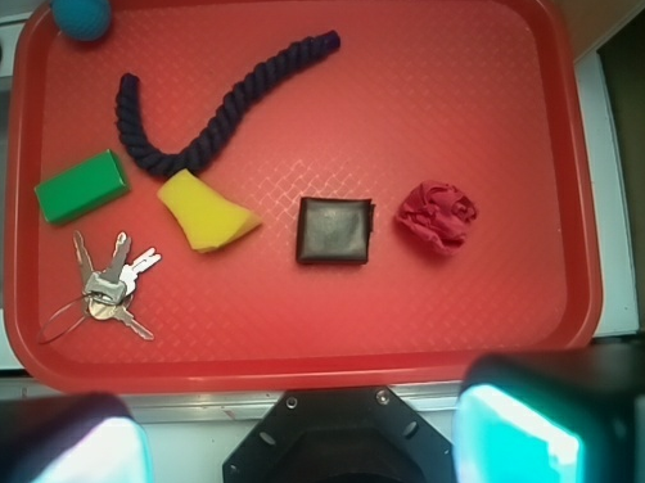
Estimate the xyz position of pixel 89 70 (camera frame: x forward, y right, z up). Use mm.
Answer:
(305, -172, 128)

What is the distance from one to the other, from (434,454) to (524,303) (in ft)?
0.399

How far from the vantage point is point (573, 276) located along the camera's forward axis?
299 millimetres

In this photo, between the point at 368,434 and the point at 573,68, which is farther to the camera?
the point at 573,68

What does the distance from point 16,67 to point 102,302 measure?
0.611 feet

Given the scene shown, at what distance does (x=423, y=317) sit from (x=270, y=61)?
0.679 feet

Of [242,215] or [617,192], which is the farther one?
[617,192]

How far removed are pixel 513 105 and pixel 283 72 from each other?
0.561ft

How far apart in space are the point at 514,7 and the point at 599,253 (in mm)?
198

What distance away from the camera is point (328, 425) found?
26.3cm

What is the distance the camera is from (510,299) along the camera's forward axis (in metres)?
0.298

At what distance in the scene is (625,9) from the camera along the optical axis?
0.256 m

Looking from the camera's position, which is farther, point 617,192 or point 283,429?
point 617,192

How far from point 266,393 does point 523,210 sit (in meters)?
0.223

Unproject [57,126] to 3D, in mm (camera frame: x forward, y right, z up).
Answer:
(298, -193, 85)

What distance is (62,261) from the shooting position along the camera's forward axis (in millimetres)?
284

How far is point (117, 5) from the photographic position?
30.8 cm

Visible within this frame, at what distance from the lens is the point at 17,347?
26.3 centimetres

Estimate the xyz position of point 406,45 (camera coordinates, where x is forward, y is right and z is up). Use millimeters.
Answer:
(320, 63, 146)

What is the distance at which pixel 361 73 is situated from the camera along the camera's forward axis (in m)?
0.315

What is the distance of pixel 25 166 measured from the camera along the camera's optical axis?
28.4 centimetres
